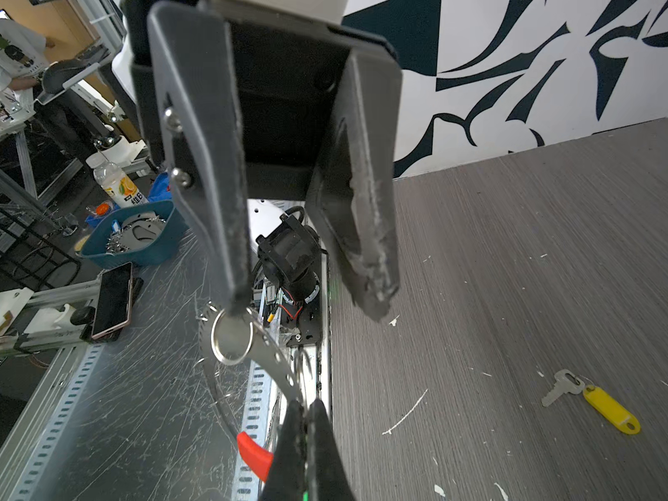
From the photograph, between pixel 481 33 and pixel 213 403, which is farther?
pixel 481 33

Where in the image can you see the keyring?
(269,351)

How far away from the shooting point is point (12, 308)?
1.933 feet

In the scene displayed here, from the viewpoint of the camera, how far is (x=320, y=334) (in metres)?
0.444

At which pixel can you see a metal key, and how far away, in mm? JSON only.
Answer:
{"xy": [560, 386], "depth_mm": 354}

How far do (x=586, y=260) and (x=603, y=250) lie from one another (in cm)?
3.0

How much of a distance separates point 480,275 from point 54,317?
899mm

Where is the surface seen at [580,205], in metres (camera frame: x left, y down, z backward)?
(-0.400, -0.068, -0.509)

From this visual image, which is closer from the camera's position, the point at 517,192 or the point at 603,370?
the point at 603,370

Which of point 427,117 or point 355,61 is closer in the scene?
point 355,61

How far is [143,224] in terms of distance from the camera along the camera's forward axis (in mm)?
681

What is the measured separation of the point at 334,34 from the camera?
10.5 cm

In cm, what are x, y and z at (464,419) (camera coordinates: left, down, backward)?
(-15.3, 18.9, -35.0)

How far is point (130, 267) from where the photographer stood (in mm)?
600

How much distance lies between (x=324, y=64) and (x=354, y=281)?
0.243ft

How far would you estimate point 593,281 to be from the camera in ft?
1.401

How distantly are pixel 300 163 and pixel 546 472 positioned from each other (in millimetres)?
388

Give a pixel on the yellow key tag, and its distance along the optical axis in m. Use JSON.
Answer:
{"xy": [611, 409], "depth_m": 0.332}

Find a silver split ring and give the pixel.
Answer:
(232,336)

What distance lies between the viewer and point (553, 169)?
57.2cm

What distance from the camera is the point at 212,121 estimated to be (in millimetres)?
72
